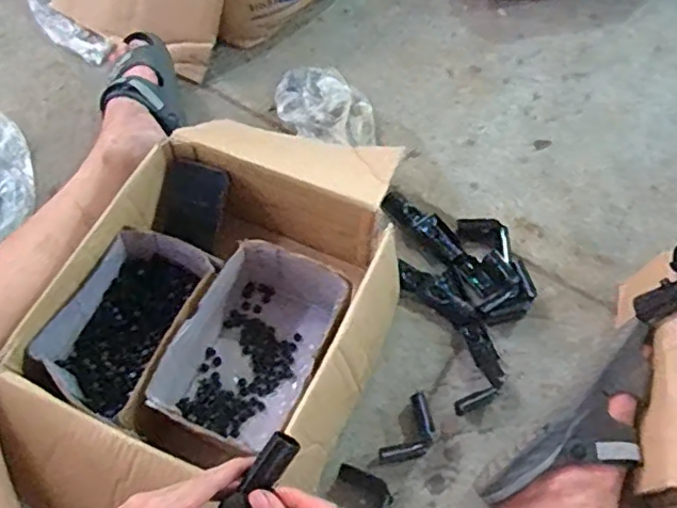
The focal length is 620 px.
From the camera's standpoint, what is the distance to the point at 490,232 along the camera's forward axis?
31.93 inches

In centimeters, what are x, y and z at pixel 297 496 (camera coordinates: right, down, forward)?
(-3.0, 18.1, 46.6)

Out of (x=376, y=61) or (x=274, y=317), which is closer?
(x=274, y=317)

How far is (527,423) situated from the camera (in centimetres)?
71.5

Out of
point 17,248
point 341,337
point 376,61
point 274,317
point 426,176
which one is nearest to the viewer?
point 341,337

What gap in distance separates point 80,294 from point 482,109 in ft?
2.001

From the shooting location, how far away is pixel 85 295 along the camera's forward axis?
0.696 m

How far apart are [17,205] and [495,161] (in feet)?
2.173

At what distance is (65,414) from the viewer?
0.587 m

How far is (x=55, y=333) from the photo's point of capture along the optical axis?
2.193ft

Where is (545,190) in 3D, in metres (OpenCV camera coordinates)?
(0.286, -0.088, 0.862)

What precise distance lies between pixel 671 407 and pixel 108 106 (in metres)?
0.739

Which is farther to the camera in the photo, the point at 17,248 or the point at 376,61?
the point at 376,61

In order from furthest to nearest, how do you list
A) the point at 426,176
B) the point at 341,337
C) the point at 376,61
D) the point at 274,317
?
the point at 376,61 > the point at 426,176 > the point at 274,317 > the point at 341,337

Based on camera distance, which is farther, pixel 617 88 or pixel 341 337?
pixel 617 88

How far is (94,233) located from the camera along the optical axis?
0.684m

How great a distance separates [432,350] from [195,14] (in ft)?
1.959

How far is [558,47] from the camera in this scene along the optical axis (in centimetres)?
96.9

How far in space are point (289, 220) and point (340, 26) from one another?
39.4cm

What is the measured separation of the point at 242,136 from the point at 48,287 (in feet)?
0.985

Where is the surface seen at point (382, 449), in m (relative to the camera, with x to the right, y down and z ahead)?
(0.049, 0.218, 0.696)

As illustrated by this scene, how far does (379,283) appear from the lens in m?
0.681

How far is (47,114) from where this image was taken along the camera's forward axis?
38.02 inches
